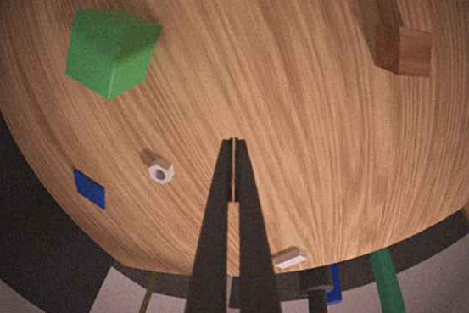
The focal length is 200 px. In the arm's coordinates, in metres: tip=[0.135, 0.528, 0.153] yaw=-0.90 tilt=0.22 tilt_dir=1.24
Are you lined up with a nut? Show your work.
Nut: at (159, 174)
Spot straight below the gripper: (242, 108)
Gap right in the image: about -0.097 m
Gap up in the image: about -0.084 m
Image right, in the arm's axes = (cos(yaw), sin(yaw)) = (cos(-0.90), sin(-0.90)) = (0.622, -0.783)
Image up, in the arm's axes = (-sin(yaw), cos(yaw)) = (0.783, 0.622)
Move = gap right * image right + gap up * image up = -0.097 * (0.622, -0.783) + (-0.084) * (0.783, 0.622) = (-0.126, 0.024) m
Goal = tip + move = (0.135, 0.528) + (-0.126, 0.024) = (0.009, 0.552) m
Distance to move = sqrt((-0.126)^2 + 0.024^2) = 0.128 m
Lined up (within 0.02 m)? 0.128 >= 0.02, so no
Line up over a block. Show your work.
Block: at (110, 50)
Spot straight below the gripper: (242, 108)
Gap right in the image: about -0.084 m
Gap up in the image: about 0.063 m
Image right, in the arm's axes = (cos(yaw), sin(yaw)) = (cos(-0.90), sin(-0.90)) = (0.622, -0.783)
Image up, in the arm's axes = (-sin(yaw), cos(yaw)) = (0.783, 0.622)
Move = gap right * image right + gap up * image up = -0.084 * (0.622, -0.783) + 0.063 * (0.783, 0.622) = (-0.003, 0.105) m
Goal = tip + move = (0.135, 0.528) + (-0.003, 0.105) = (0.132, 0.633) m
Distance to move = sqrt((-0.003)^2 + 0.105^2) = 0.105 m
Lined up already (within 0.02 m)? 0.105 >= 0.02, so no
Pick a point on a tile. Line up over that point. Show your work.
Tile: at (90, 189)
Spot straight below the gripper: (242, 108)
Gap right in the image: about -0.254 m
Gap up in the image: about -0.148 m
Image right, in the arm's axes = (cos(yaw), sin(yaw)) = (cos(-0.90), sin(-0.90)) = (0.622, -0.783)
Image up, in the arm's axes = (-sin(yaw), cos(yaw)) = (0.783, 0.622)
Move = gap right * image right + gap up * image up = -0.254 * (0.622, -0.783) + (-0.148) * (0.783, 0.622) = (-0.274, 0.107) m
Goal = tip + move = (0.135, 0.528) + (-0.274, 0.107) = (-0.139, 0.635) m
Distance to move = sqrt((-0.274)^2 + 0.107^2) = 0.294 m
Lined up already (within 0.02 m)? 0.294 >= 0.02, so no
